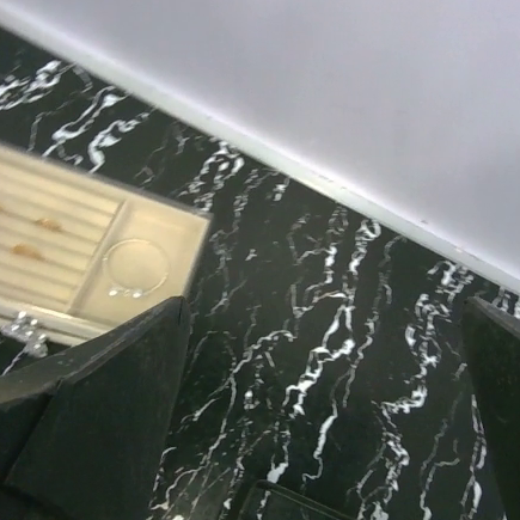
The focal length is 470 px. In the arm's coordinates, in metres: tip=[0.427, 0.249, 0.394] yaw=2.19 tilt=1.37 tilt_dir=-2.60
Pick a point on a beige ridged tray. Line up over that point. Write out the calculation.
Beige ridged tray: at (49, 242)
Going straight down, the gripper lands at: (203, 433)
Offset right in the picture: about -0.160 m
Offset up in the picture: about 0.146 m
Picture right, in the arm's axes = (cos(yaw), sin(yaw)) = (cos(2.19), sin(2.19)) = (-0.580, 0.814)
Picture up, in the arm's axes = (-sin(yaw), cos(yaw)) = (-0.814, -0.580)
Move = offset right * picture right + offset up * picture up = -0.160 * (-0.580, 0.814) + 0.146 * (-0.814, -0.580) = (-0.026, -0.215) m
Goal = tip + move = (0.427, 0.249) + (-0.026, -0.215) = (0.401, 0.034) m
Length of the move = sqrt((-0.026)^2 + (-0.215)^2) = 0.217 m
Lined up before moving (within 0.02 m)? 0.217 >= 0.02, so no
